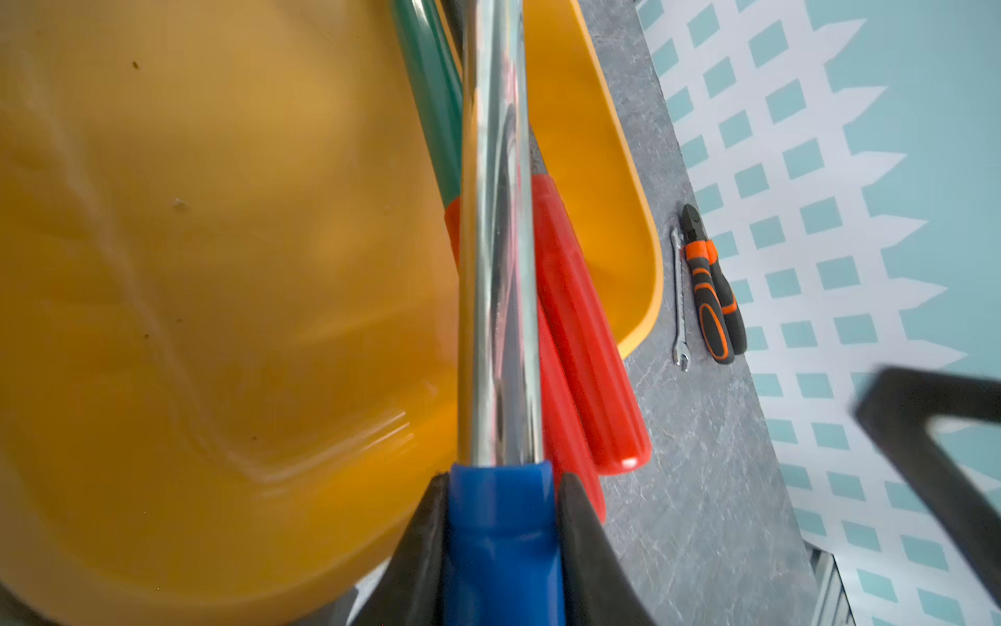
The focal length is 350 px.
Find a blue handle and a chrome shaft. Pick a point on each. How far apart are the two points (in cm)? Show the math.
Blue handle: at (501, 542), depth ≈ 7.4 cm
Chrome shaft: at (499, 217), depth ≈ 9.6 cm
Gap in the image plane ≈ 7.0 cm
Depth gap = 9.6 - 7.4 = 2.2 cm
Distance = sqrt(gap in the image plane^2 + depth gap^2) = sqrt(7.0^2 + 2.2^2) = 7.3 cm
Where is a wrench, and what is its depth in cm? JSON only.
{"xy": [679, 297], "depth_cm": 34.9}
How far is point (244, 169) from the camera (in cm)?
15.3
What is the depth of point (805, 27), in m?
0.351
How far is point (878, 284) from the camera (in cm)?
35.8
